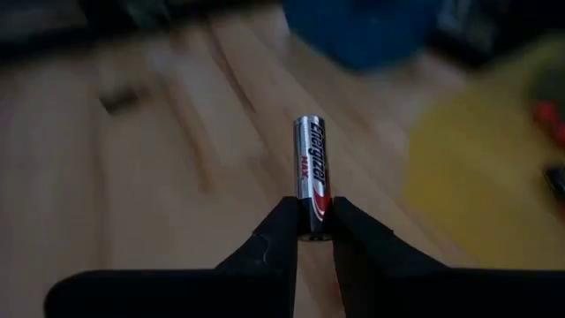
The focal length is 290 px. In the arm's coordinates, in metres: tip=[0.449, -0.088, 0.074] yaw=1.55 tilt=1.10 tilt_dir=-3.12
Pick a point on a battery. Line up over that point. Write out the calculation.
Battery: at (311, 155)
Going straight down, the gripper lands at: (312, 208)
Offset right in the image: about 0.001 m
Offset up in the image: about 0.013 m
Image right, in the arm's axes = (cos(yaw), sin(yaw)) = (cos(1.55), sin(1.55)) = (0.021, 1.000)
Image up, in the arm's axes = (-sin(yaw), cos(yaw)) = (-1.000, 0.021)
Move = offset right * image right + offset up * image up = 0.001 * (0.021, 1.000) + 0.013 * (-1.000, 0.021) = (-0.013, 0.001) m
New position = tip + move = (0.449, -0.088) + (-0.013, 0.001) = (0.436, -0.087) m
Distance to move = sqrt((-0.013)^2 + 0.001^2) = 0.013 m
Already lined up (within 0.02 m)? 0.013 < 0.02, so yes
